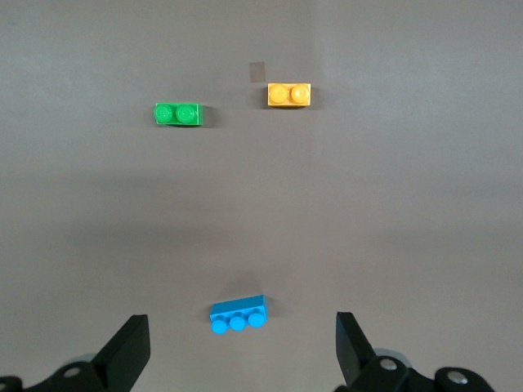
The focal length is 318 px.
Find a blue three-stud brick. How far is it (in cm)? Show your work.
Pixel: (238, 313)
Edge pixels: (210, 320), (267, 310)
Size in pixels = √((267 − 210)² + (320 − 310)²) = 58 px
Actual size ≈ 9.9 cm
Depth = focal length × actual size / size in pixels = 318 × 9.9 / 58 = 54.3 cm
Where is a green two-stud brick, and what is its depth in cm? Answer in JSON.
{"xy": [178, 113], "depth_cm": 45.7}
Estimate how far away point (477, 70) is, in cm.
48.8
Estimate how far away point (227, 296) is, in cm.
57.4
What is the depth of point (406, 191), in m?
0.531
